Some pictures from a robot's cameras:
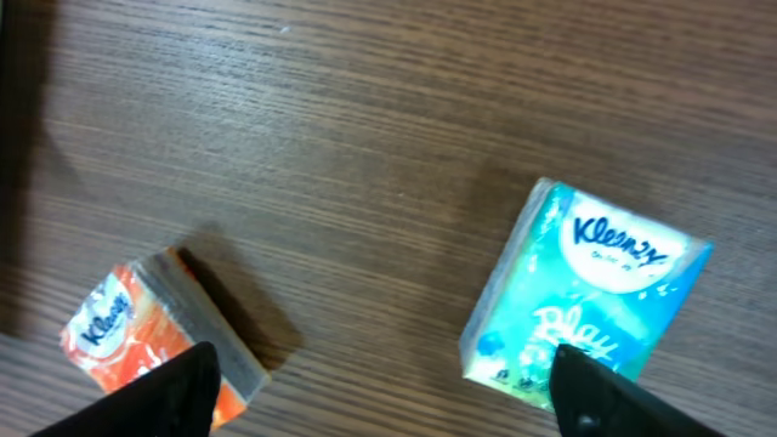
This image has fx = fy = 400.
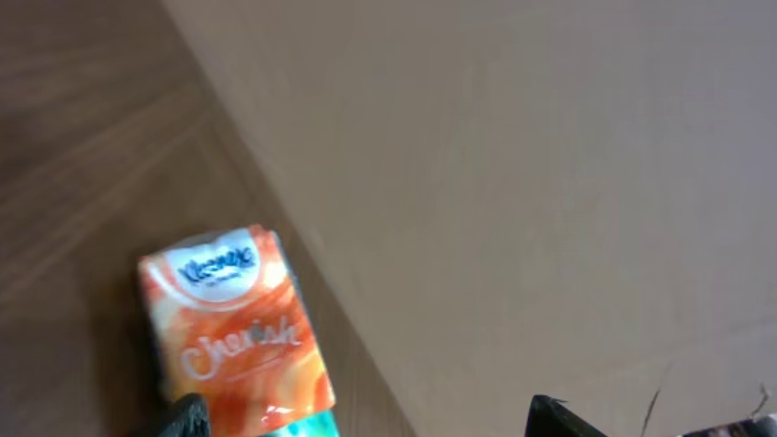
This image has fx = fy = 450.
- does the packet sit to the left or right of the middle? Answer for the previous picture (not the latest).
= left
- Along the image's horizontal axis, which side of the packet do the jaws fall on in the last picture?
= right
